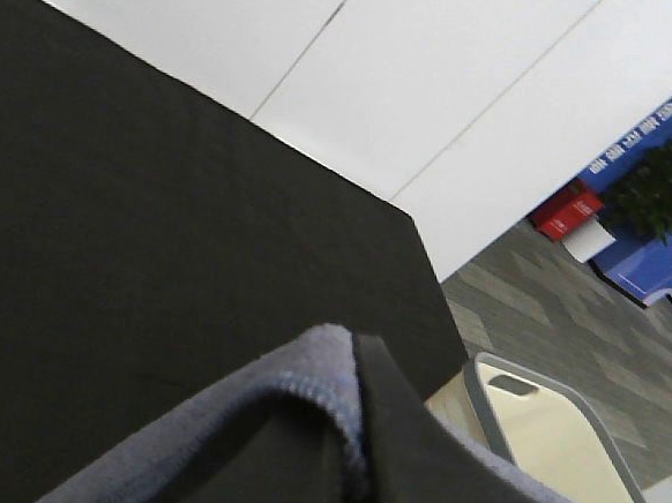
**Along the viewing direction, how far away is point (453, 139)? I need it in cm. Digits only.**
127.2

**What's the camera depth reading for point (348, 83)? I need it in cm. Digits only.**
110.1

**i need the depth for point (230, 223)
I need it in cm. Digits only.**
80.9

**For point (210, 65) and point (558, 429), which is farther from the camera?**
point (210, 65)

